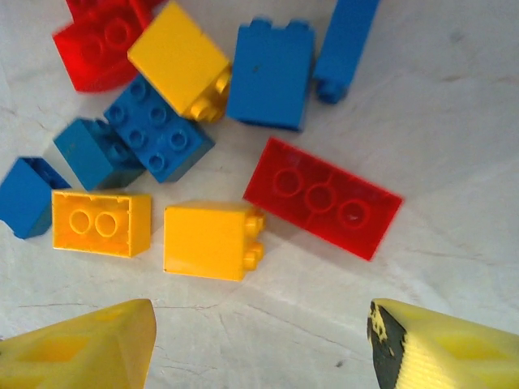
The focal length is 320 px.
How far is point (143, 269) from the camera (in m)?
0.188
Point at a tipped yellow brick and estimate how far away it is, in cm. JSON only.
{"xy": [212, 241], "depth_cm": 14.3}
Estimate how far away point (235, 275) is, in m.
0.143
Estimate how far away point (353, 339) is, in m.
0.166
